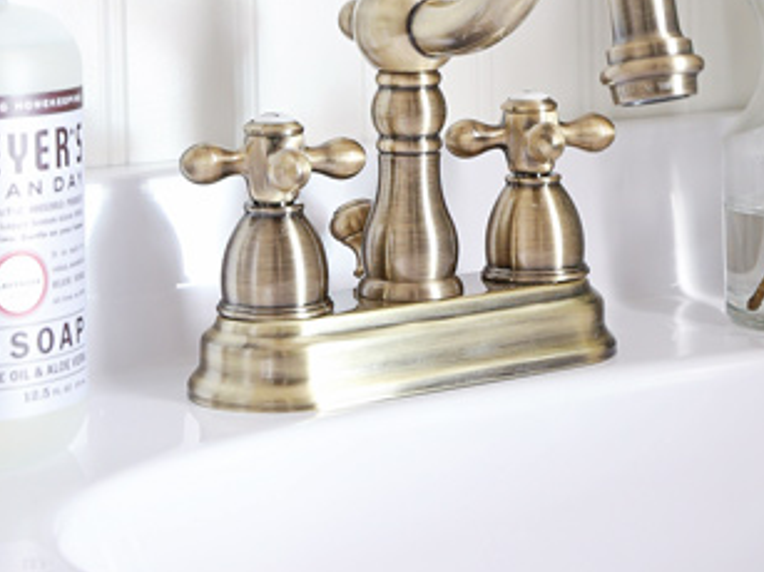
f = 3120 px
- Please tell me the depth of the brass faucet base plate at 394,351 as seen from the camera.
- Roughly 0.995 m.
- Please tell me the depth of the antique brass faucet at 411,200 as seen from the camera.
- Roughly 1.028 m.
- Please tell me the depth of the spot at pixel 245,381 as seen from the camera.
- Roughly 0.976 m.
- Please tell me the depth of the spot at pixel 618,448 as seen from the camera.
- Roughly 1.004 m.
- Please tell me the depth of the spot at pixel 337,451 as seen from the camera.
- Roughly 0.946 m.
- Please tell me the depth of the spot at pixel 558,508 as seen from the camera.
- Roughly 0.984 m.
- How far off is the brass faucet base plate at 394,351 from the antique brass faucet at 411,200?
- Roughly 0.058 m.
